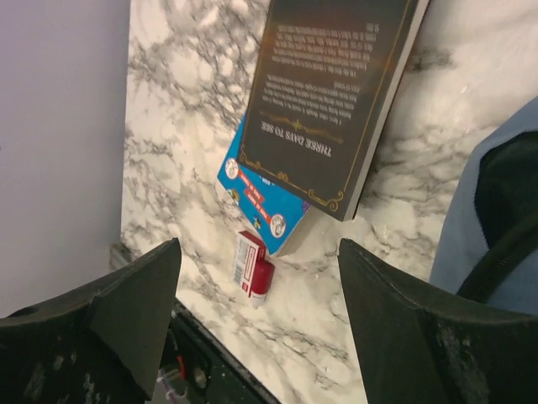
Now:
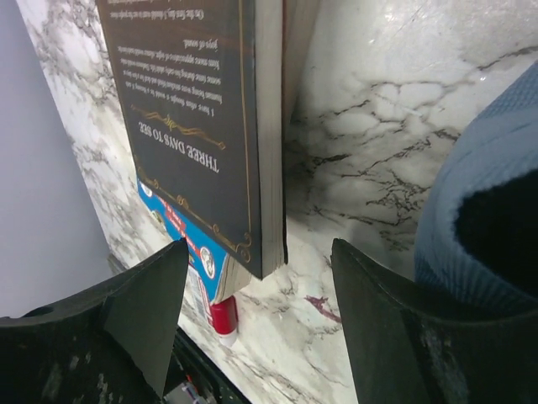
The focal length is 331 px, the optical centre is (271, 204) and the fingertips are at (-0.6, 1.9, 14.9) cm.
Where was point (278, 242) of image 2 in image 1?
[355, 202]
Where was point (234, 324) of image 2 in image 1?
[267, 289]
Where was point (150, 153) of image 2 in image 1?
[263, 144]
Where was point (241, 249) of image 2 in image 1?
[331, 203]
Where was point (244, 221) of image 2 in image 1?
[340, 185]
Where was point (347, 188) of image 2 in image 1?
[399, 181]
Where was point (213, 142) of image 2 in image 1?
[333, 139]
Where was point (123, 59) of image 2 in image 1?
[269, 84]
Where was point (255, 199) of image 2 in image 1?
[356, 171]
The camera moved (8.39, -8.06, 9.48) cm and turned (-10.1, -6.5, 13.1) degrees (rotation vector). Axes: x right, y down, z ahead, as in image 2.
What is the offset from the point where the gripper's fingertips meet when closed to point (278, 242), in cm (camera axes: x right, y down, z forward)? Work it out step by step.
Same point in image 1: (355, 202)
Lens distortion: small
With the camera's turn undone = (355, 202) rotated by (10.1, 6.5, -13.1) degrees = (389, 117)
Disparity in y = 117 − 242 = -125 px
Pixels from centre = 117 − 204 = -87 px
Depth = (focal length × move down − pixels from centre × move ahead) / disparity = (331 × (-8.06) − (-87) × 9.48) / (-125) = (-2667.86 − (-824.76)) / (-125) = -1843.1 / (-125) = 14.7 cm
Right of the camera = (x − centre x) × depth / focal length = (278 − 271) × 14.7 / 331 = 0.3 cm
Down from the camera = (y − centre y) × depth / focal length = (242 − 204) × 14.7 / 331 = 1.7 cm
From the fingertips = (right, down, depth) − fingertips = (0.3, 1.7, 14.7) − (-0.6, 1.9, 14.9) = (0.9, -0.2, -0.2) cm
Would the fingertips close on that exact spot? yes
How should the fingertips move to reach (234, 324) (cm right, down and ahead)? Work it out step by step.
Same point in image 1: (267, 289)
Lens distortion: small
With the camera's turn undone = (267, 289) rotated by (10.1, 6.5, -13.1) degrees = (316, 224)
Disparity in y = 224 − 324 = -100 px
Pixels from centre = 224 − 204 = 20 px
Depth = (focal length × move down − pixels from centre × move ahead) / disparity = (331 × (-8.06) − 20 × 9.48) / (-100) = (-2667.86 − 189.6) / (-100) = -2857.46 / (-100) = 28.6 cm
Right of the camera = (x − centre x) × depth / focal length = (234 − 271) × 28.6 / 331 = -3.2 cm
Down from the camera = (y − centre y) × depth / focal length = (324 − 204) × 28.6 / 331 = 10.4 cm
From the fingertips = (right, down, depth) − fingertips = (-3.2, 10.4, 28.6) − (-0.6, 1.9, 14.9) = (-2.6, 8.5, 13.7) cm
Would the fingertips close on that exact spot? no
